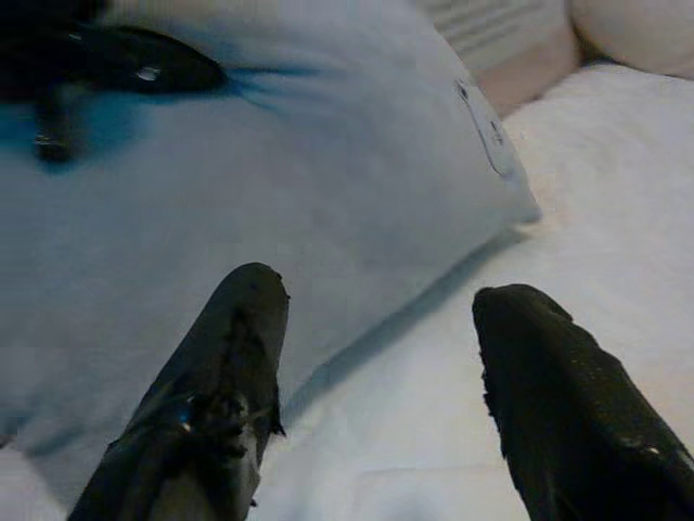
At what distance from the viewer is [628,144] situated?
0.562 meters

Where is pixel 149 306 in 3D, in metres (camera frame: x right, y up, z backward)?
(-0.089, -0.022, -0.198)

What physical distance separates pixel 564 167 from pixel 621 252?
0.159 metres

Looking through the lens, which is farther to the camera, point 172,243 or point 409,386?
point 409,386

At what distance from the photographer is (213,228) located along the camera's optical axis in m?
0.216

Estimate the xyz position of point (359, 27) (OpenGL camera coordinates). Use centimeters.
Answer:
(0.7, 13.7, -26.3)

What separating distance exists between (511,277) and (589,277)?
6.7 centimetres

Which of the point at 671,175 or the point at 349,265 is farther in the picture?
the point at 671,175

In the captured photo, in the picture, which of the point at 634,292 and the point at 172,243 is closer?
the point at 172,243

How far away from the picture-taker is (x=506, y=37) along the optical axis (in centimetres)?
66.5

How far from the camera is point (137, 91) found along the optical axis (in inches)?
8.28

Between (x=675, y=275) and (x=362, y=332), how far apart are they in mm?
280

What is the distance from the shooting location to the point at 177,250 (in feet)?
0.675

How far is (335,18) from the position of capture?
0.835 feet

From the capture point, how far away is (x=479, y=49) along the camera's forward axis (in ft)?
2.025

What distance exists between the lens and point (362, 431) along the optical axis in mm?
260

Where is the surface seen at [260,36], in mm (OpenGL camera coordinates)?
(-46, 116, -230)

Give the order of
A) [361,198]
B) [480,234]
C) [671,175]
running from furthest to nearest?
[671,175] → [480,234] → [361,198]

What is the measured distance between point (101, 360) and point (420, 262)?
19.5cm

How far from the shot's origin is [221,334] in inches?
2.75

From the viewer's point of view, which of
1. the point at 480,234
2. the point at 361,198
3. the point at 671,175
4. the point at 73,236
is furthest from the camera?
the point at 671,175

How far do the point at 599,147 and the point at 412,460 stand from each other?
49.0 cm

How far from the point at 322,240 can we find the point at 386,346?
0.318ft
